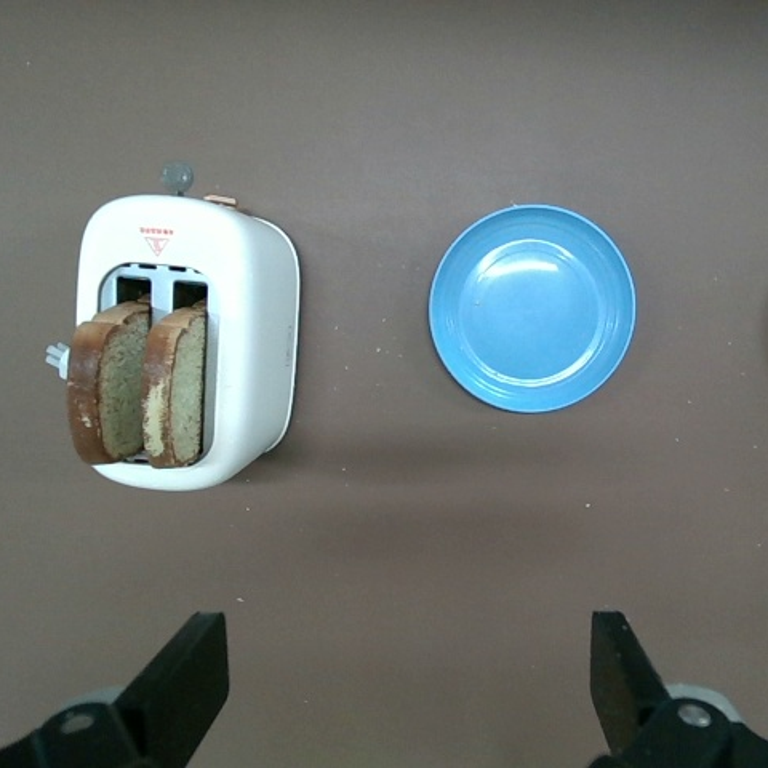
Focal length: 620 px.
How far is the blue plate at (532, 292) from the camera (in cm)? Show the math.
True size: about 19.8 cm
Edge pixels: (532, 205), (532, 412)
Apparent size = 412 - 205 = 207 px
Depth = focal length * true size / apparent size = 620 * 19.8 / 207 = 59.3 cm
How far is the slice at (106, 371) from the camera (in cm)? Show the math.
True size: about 10.7 cm
Edge pixels: (101, 463), (111, 307)
Apparent size = sqrt((111 - 101)^2 + (463 - 307)^2) = 156 px
Depth = focal length * true size / apparent size = 620 * 10.7 / 156 = 42.5 cm
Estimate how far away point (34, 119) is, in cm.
58.3
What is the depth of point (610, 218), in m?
0.608
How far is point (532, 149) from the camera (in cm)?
59.7
